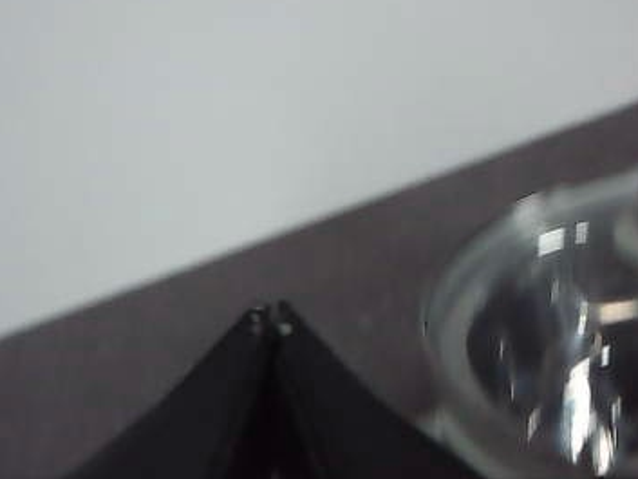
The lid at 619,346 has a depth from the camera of 0.435 m.
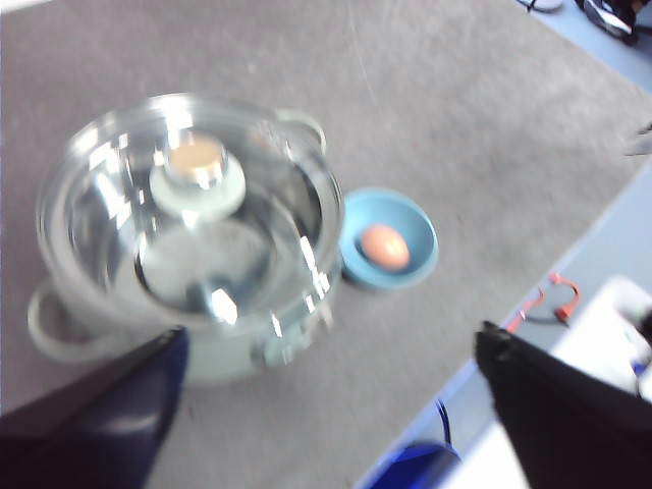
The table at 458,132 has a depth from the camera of 0.676 m.
